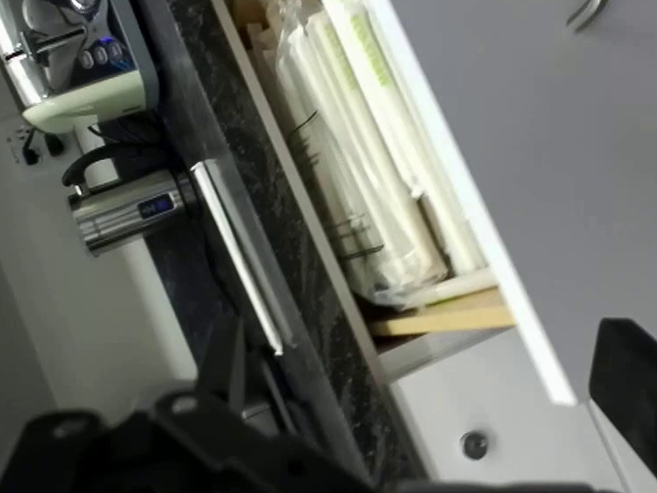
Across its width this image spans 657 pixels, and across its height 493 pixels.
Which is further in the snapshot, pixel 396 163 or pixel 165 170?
pixel 165 170

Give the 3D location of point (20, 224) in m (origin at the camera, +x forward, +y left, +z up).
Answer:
(1.065, 0.519, 0.037)

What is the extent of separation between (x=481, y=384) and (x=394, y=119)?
22.5 cm

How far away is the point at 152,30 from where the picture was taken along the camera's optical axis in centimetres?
69.3

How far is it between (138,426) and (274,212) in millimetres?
428

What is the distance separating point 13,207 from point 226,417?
42.90 inches

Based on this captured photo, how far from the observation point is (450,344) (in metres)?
0.496

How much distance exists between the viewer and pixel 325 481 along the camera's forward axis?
0.088 meters

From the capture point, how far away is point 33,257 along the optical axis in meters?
1.061

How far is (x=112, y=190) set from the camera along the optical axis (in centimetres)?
94.0

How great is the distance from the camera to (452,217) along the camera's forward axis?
0.506 meters

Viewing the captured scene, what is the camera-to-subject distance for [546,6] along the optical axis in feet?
1.063

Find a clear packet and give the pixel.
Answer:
(381,275)

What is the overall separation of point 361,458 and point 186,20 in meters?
0.391

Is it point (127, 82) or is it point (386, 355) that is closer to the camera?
point (386, 355)

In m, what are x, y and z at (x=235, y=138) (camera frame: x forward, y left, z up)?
(0.543, 0.079, 0.091)

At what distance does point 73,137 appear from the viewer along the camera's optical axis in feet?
3.623

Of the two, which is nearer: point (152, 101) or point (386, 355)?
point (386, 355)
